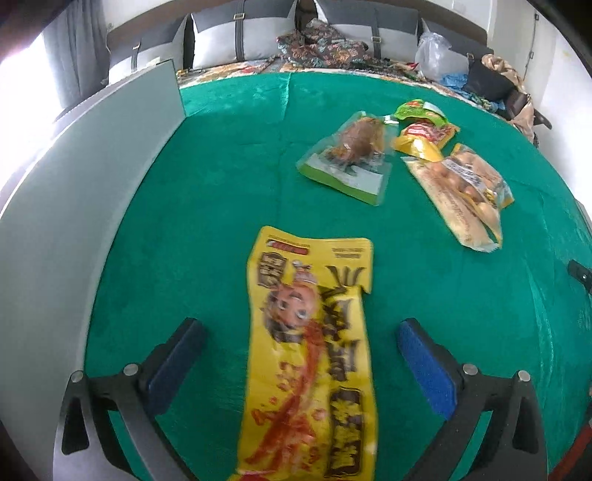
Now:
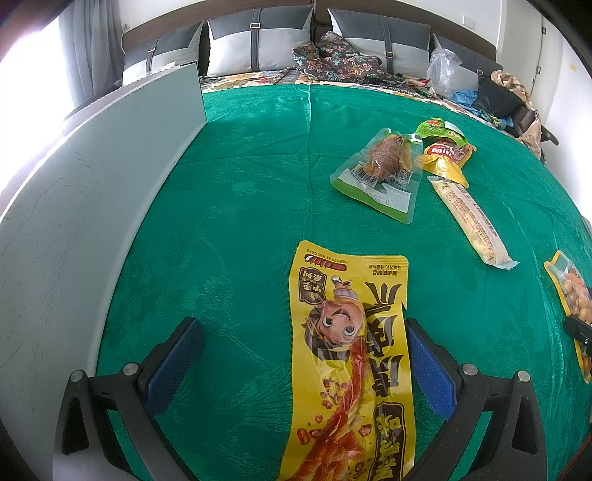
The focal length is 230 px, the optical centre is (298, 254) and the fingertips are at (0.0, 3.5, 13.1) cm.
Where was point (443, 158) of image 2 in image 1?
[419, 138]
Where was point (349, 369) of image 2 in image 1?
[303, 352]
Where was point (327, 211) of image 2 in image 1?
[294, 196]
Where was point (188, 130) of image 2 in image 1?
[167, 126]
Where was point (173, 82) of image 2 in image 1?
[149, 81]
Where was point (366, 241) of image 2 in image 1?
[332, 224]
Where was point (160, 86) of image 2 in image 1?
[137, 85]
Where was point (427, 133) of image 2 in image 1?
[405, 115]
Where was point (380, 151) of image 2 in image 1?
[351, 134]
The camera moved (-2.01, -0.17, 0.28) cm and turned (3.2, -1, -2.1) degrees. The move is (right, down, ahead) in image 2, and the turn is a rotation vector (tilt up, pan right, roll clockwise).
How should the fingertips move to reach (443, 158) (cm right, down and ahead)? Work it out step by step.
In image 1: (419, 138)
Lens distortion: too large to triangulate
Estimated depth ≈ 18.9 cm
Right of the camera ≈ 15.1 cm
Down from the camera ≈ -10.1 cm
Offset = (right, down, depth) − fingertips = (15.1, -10.1, 18.9) − (0.0, 3.5, 13.1) = (15.1, -13.6, 5.8) cm
Would the fingertips close on that exact spot? no
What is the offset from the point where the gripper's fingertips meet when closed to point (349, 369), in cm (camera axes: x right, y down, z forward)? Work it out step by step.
In image 1: (303, 352)
Lens distortion: too large to triangulate
Estimated depth ≈ 9.1 cm
Right of the camera ≈ 2.3 cm
Down from the camera ≈ 5.1 cm
Offset = (right, down, depth) − fingertips = (2.3, 5.1, 9.1) − (0.0, 3.5, 13.1) = (2.3, 1.6, -4.0) cm
Would the fingertips close on that exact spot? maybe
